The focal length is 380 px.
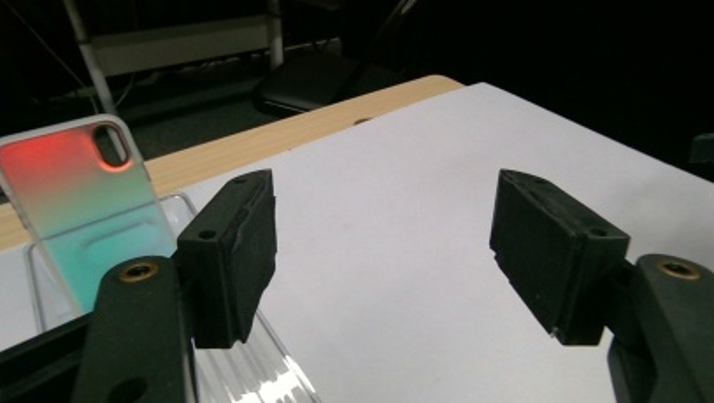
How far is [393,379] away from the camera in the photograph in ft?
0.872

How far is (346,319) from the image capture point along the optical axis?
29.8cm

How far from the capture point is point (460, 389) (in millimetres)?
263

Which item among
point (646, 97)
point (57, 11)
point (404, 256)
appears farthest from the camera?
point (57, 11)

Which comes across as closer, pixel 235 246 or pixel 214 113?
pixel 235 246

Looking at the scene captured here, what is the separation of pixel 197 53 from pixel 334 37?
902 mm

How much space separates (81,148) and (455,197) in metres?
0.337

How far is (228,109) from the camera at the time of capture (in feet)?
5.966

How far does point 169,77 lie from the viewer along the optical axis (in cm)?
202.0

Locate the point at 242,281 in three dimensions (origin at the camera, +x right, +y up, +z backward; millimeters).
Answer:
(-24, -17, -80)

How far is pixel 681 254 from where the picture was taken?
37.8 centimetres

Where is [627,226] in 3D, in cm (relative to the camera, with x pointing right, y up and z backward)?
(29.2, -2.7, -40.6)

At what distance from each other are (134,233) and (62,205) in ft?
0.152

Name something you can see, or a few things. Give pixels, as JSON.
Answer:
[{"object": "clear-rimmed phone case", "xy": [72, 212]}]

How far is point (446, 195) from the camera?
421 mm

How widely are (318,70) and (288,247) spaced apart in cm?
93.0

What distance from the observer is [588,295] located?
7.6 cm

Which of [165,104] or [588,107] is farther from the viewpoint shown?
[165,104]
